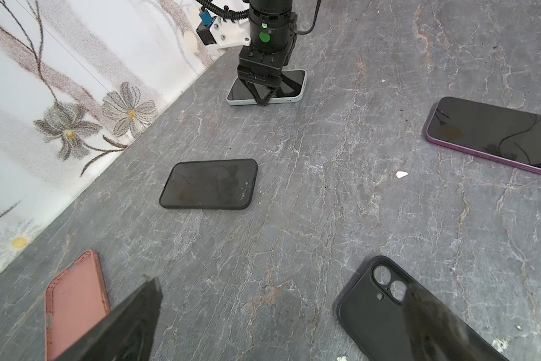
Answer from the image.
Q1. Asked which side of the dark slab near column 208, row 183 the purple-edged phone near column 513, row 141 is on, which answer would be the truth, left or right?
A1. right

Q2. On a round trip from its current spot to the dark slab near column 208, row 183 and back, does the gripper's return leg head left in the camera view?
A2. no

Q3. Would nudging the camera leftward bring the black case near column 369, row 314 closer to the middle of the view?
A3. no

